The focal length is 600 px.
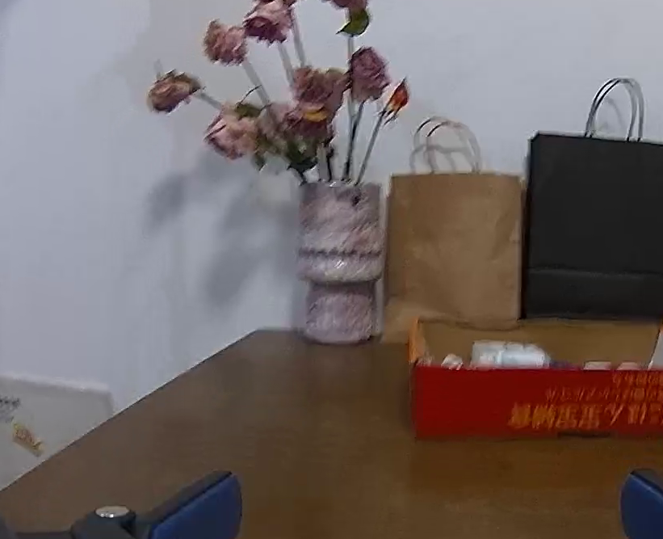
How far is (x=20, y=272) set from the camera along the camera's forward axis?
1182 millimetres

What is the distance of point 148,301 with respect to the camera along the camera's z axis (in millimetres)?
1110

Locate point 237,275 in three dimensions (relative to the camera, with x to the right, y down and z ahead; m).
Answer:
(-0.167, 0.008, 1.061)

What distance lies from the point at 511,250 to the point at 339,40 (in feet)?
1.501

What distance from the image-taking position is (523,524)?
36.1 centimetres

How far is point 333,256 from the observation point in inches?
34.74

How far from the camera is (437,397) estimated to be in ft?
1.685

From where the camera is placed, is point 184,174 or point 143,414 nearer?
point 143,414

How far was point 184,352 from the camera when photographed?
1.102m

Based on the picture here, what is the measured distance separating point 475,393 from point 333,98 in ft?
1.506

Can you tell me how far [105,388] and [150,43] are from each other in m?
0.675

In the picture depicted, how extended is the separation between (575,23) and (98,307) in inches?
39.80

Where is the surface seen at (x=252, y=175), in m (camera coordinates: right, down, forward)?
(-0.139, -0.162, 1.036)

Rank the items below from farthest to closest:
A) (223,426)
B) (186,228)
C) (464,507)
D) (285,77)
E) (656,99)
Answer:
(186,228) → (285,77) → (656,99) → (223,426) → (464,507)

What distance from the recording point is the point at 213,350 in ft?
3.566

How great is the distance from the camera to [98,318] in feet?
3.748

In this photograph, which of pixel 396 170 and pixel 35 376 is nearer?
pixel 396 170

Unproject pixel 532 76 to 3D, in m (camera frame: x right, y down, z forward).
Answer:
(0.313, -0.318, 0.904)

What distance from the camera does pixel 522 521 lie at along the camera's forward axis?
36.4cm

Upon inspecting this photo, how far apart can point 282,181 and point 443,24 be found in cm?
37.6

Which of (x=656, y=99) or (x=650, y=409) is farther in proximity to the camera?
(x=656, y=99)

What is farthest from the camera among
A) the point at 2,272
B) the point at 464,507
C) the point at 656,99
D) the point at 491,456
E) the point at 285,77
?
the point at 2,272

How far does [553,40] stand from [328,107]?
0.404 metres
